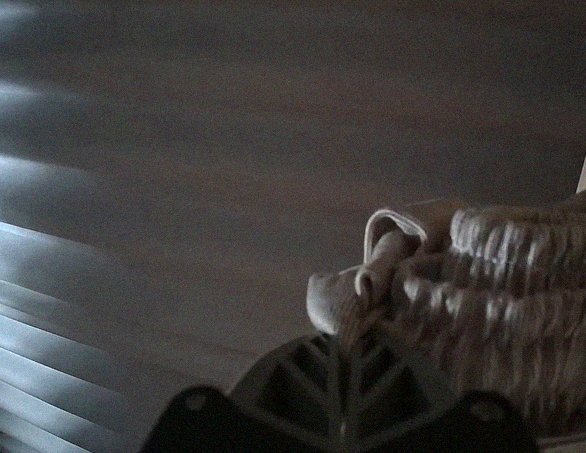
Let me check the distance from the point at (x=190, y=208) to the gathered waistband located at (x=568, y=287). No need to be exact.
1019 mm
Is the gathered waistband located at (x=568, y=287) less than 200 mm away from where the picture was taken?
yes
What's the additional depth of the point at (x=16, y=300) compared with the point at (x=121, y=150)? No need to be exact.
396 mm
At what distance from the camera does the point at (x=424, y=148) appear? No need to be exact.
827 mm
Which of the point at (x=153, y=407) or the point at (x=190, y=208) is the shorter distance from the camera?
the point at (x=190, y=208)
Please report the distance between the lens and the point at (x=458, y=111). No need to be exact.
777 mm
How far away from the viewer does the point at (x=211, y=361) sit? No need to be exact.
1260 mm
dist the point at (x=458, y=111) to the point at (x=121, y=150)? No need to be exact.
832 mm
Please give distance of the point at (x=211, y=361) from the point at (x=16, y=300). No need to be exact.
798 mm
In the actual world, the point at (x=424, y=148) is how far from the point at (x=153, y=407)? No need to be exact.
1257 mm
